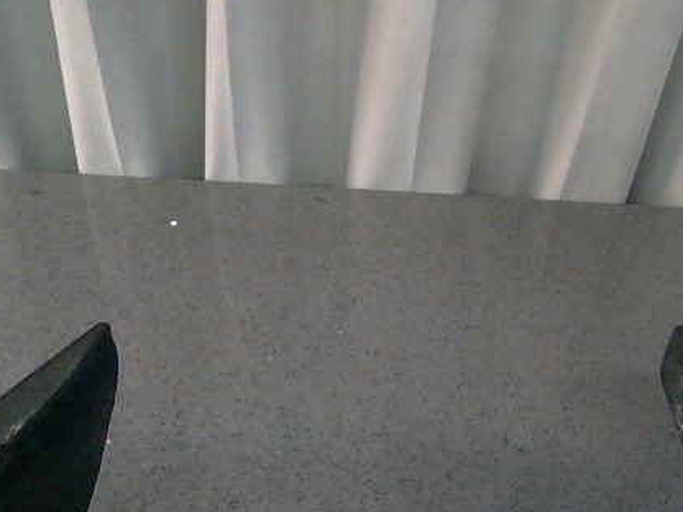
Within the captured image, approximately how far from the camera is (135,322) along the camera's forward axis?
497 millimetres

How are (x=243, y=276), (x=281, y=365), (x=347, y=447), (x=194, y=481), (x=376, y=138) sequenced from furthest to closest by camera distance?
1. (x=376, y=138)
2. (x=243, y=276)
3. (x=281, y=365)
4. (x=347, y=447)
5. (x=194, y=481)

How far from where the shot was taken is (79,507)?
0.291 feet

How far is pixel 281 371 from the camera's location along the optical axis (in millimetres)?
463

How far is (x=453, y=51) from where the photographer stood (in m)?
0.59

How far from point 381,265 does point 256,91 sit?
0.667ft

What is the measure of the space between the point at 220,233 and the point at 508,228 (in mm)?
271

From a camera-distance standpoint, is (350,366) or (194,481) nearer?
(194,481)

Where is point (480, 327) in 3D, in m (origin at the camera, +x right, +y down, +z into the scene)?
(0.106, 0.054, 0.511)

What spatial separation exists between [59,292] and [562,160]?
1.578ft

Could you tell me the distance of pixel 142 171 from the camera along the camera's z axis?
682 millimetres

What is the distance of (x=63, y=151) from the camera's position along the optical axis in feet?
2.28

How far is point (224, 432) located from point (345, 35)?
0.38 metres

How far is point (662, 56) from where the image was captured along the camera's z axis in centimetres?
57.8

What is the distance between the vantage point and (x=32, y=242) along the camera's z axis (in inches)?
22.62

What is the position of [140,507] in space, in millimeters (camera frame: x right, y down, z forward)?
(-113, 141, 372)

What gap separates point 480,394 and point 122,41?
17.21 inches

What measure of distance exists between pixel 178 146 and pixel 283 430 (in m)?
0.38

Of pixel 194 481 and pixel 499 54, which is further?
pixel 499 54

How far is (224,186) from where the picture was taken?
0.67 meters

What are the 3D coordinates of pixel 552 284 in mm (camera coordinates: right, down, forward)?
(178, 24, 560)

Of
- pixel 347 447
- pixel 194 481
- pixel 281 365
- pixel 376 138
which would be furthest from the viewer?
pixel 376 138

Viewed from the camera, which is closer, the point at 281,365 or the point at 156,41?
the point at 281,365
